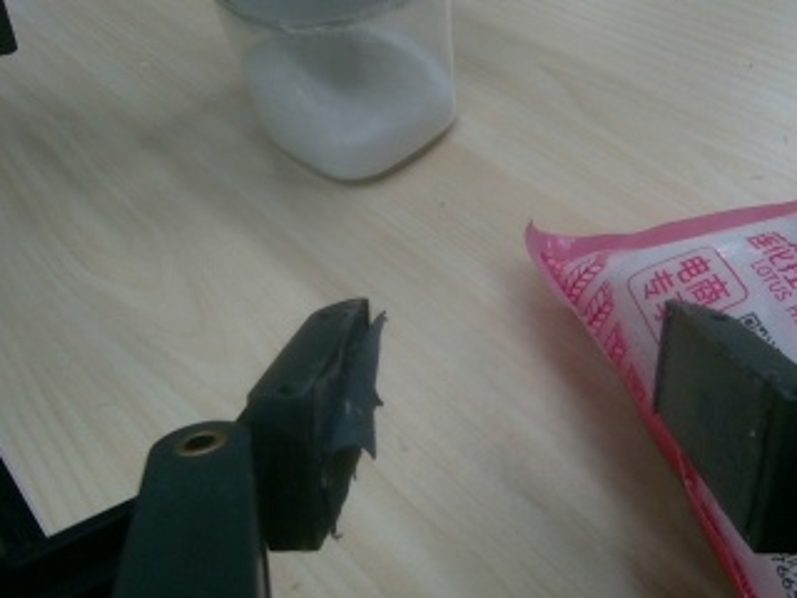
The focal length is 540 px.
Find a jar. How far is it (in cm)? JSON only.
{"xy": [347, 58], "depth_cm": 17.7}
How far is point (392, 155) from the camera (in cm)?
21.5
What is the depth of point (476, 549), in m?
0.142
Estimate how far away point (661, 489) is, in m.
0.148
